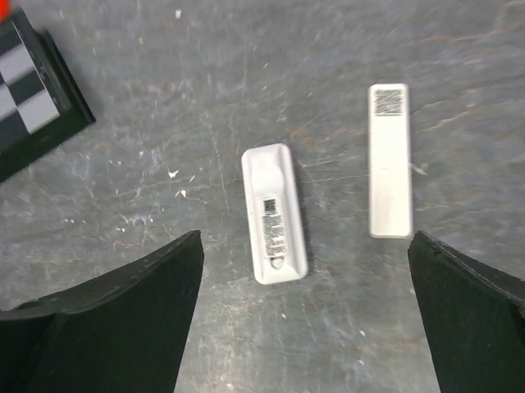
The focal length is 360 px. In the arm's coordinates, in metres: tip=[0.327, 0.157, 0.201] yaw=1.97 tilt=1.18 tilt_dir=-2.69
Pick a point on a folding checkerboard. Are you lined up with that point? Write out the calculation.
Folding checkerboard: at (25, 106)
Going straight down, the gripper lands at: (332, 272)
Error right in the picture: about -0.316 m
Error up in the picture: about 0.169 m
Picture right, in the arm's axes = (cos(yaw), sin(yaw)) = (cos(1.97), sin(1.97)) = (-0.389, 0.921)
Picture up, in the arm's axes = (-sin(yaw), cos(yaw)) = (-0.921, -0.389)
Move = error right * picture right + error up * picture up = -0.316 * (-0.389, 0.921) + 0.169 * (-0.921, -0.389) = (-0.033, -0.357) m
Target = tip + move = (0.327, 0.157) + (-0.033, -0.357) = (0.294, -0.200) m
Distance to move = sqrt((-0.033)^2 + (-0.357)^2) = 0.359 m
Lined up (within 0.02 m)? 0.359 >= 0.02, so no
